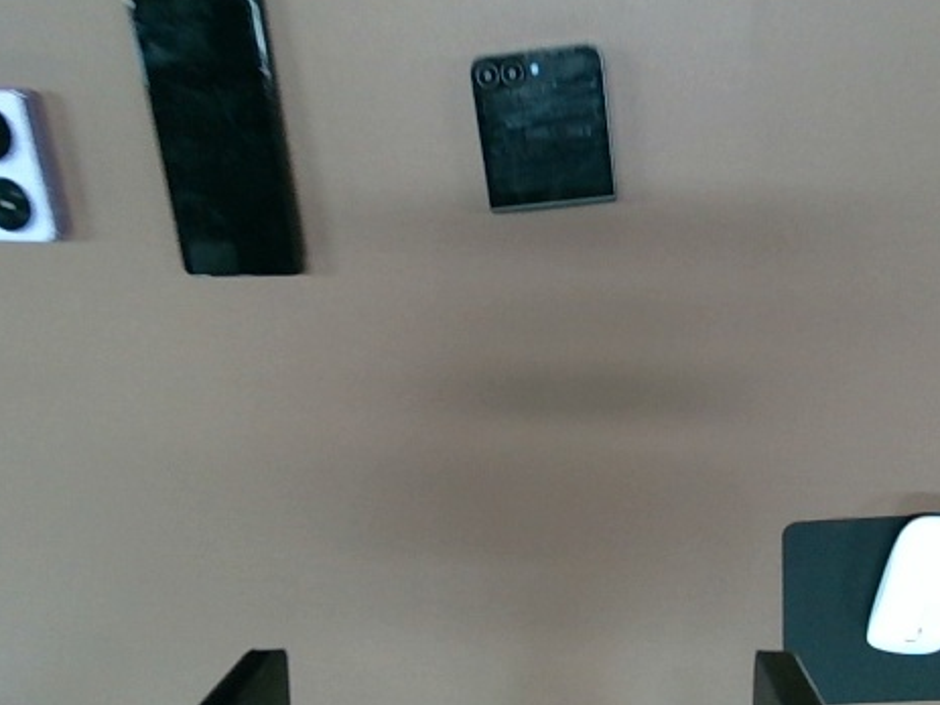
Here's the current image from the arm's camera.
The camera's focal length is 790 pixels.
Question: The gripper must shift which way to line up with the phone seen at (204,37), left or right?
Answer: It's left for the phone seen at (204,37).

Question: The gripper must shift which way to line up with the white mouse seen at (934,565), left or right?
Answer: It's right for the white mouse seen at (934,565).

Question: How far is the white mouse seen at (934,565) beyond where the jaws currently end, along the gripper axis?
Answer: The white mouse seen at (934,565) is 34.0 cm ahead.

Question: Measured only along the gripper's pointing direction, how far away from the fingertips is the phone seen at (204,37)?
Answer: Roughly 27.1 cm ahead of the tips.

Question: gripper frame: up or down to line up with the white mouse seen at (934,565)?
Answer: In the tool frame, pointing straight at the white mouse seen at (934,565) requires the gripper to move down.

